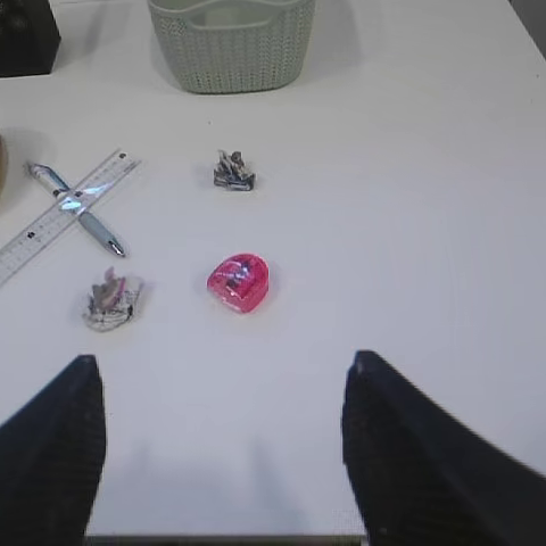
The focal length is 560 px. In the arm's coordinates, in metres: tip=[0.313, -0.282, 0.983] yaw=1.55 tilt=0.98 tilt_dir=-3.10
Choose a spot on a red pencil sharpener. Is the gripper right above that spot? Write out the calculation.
Red pencil sharpener: pixel (239, 281)
Going straight down, the gripper lands at: (248, 506)
Error right in the image: about 0.000 m
Error up in the image: about 0.140 m
Image right, in the arm's axes = (cos(yaw), sin(yaw)) = (cos(1.55), sin(1.55)) = (0.021, 1.000)
Image up, in the arm's axes = (-sin(yaw), cos(yaw)) = (-1.000, 0.021)
Move = error right * image right + error up * image up = 0.000 * (0.021, 1.000) + 0.140 * (-1.000, 0.021) = (-0.140, 0.003) m
Goal = tip + move = (0.313, -0.282) + (-0.140, 0.003) = (0.173, -0.279) m
Length of the move = sqrt((-0.140)^2 + 0.003^2) = 0.140 m
Lined up (within 0.02 m)? 0.140 >= 0.02, so no
